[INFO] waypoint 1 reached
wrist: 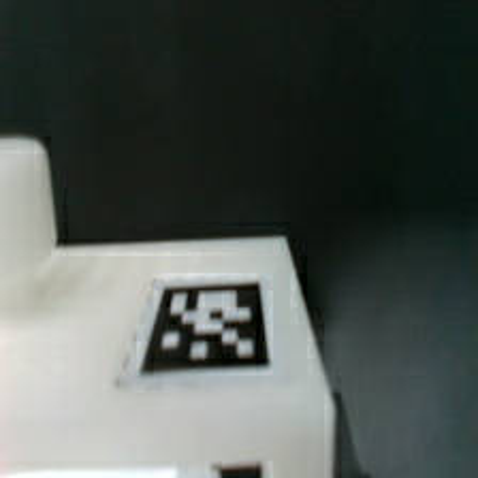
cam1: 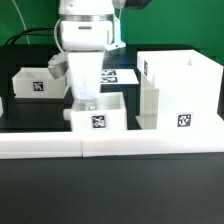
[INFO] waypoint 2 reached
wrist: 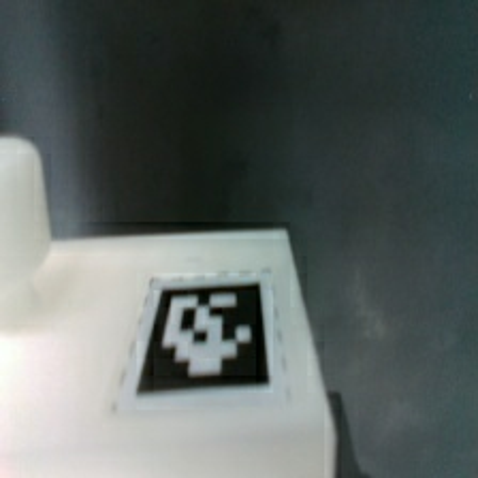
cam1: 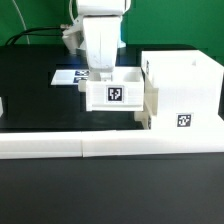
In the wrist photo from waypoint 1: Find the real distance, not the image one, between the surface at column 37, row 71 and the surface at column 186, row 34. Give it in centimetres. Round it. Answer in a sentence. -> They're about 4 cm apart.
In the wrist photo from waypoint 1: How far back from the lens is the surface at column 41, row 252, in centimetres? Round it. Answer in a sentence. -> It's about 8 cm away.
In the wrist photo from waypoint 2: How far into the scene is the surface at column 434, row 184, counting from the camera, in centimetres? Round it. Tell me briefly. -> 14 cm from the camera.
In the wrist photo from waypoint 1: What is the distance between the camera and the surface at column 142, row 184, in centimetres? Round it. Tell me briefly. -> Maybe 8 cm.
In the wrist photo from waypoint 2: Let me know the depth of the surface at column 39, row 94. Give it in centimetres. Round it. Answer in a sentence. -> I'd estimate 13 cm.
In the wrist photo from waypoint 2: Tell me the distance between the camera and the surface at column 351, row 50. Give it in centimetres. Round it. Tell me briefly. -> Around 13 cm.
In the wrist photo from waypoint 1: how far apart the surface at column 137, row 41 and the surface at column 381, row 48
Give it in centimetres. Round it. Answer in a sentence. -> It comes to 6 cm.
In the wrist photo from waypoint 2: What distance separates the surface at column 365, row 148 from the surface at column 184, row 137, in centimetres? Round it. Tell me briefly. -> Estimated: 7 cm.
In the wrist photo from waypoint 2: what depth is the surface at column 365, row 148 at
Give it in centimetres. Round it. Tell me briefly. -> About 13 cm from the camera.
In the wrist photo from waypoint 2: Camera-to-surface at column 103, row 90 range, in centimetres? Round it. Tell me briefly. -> Looks like 13 cm.
